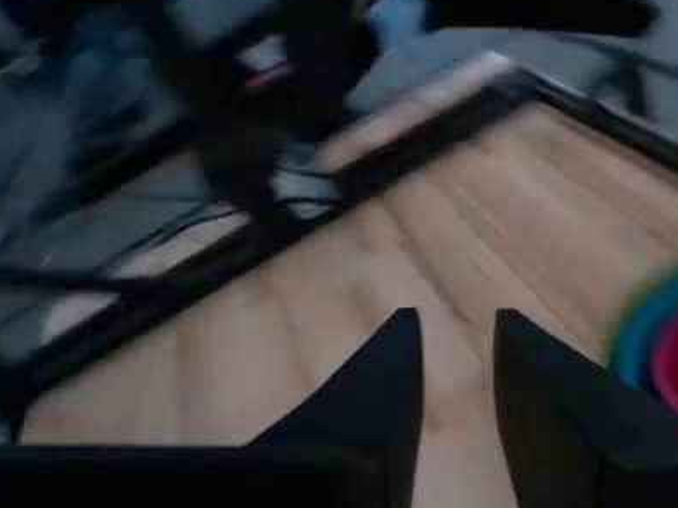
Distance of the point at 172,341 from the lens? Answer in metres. 0.677 m
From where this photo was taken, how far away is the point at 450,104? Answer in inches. 29.5 in
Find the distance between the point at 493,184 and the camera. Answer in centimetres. 60.8 cm
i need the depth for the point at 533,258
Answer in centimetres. 50.4 cm
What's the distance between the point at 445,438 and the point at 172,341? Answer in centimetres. 37.5 cm
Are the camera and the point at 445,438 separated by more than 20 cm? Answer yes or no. Yes
